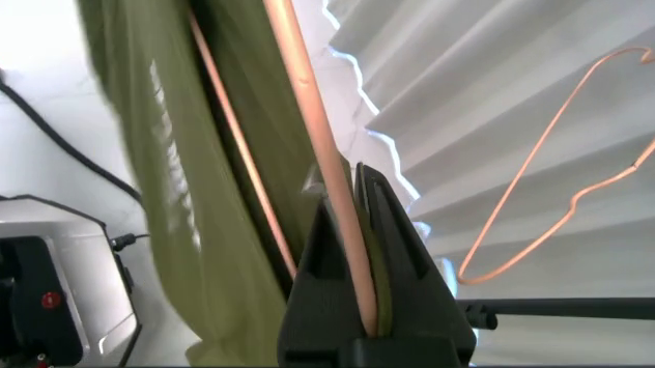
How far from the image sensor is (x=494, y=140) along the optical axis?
1.052m

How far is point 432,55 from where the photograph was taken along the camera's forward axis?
1.165m

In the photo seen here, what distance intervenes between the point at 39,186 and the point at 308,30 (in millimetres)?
1127

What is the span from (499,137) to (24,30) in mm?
1485

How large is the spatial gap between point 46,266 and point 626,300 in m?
0.931

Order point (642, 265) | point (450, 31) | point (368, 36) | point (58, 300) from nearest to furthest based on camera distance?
point (58, 300) < point (642, 265) < point (450, 31) < point (368, 36)

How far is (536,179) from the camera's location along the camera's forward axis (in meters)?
0.944

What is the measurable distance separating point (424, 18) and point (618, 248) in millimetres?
891

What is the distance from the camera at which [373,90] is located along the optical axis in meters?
1.450

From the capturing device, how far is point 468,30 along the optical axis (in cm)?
103.3

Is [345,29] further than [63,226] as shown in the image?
Yes

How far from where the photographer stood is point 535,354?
109.3 cm

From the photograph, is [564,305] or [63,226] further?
[63,226]

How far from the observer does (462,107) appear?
1.126 meters

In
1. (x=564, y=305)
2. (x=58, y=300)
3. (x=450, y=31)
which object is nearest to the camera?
(x=564, y=305)

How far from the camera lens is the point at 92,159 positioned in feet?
3.189

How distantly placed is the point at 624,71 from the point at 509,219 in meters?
0.484

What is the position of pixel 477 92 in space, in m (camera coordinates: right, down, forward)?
(0.477, -0.291, 1.070)

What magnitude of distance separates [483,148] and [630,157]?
380mm

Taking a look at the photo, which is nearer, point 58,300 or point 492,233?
point 58,300

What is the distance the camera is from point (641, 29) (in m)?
0.712

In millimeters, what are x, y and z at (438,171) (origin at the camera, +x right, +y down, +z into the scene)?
(421, -48, 1275)

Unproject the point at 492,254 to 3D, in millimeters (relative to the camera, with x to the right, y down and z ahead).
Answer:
(555, 236, 1127)
